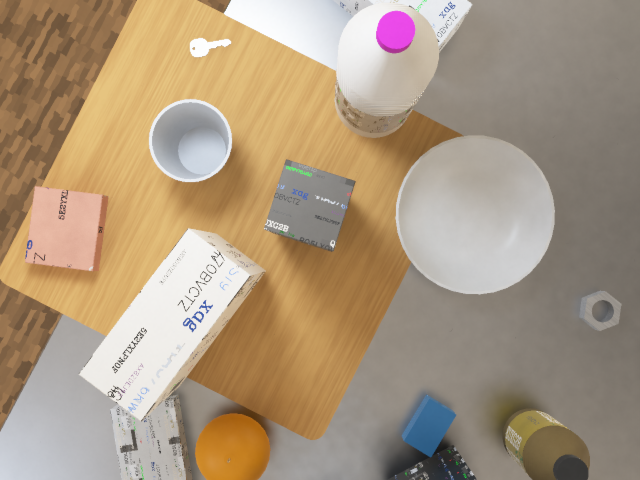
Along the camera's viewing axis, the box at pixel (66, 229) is 97.3 centimetres out.
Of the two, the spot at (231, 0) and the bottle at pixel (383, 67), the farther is the spot at (231, 0).
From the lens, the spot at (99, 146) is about 100.3 centimetres away.
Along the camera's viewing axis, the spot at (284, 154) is 100.2 centimetres out.
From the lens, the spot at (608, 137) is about 100.2 centimetres away.
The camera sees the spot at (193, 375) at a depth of 99.8 centimetres.
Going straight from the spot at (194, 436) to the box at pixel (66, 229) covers 27.2 centimetres.
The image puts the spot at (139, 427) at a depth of 96.5 centimetres.
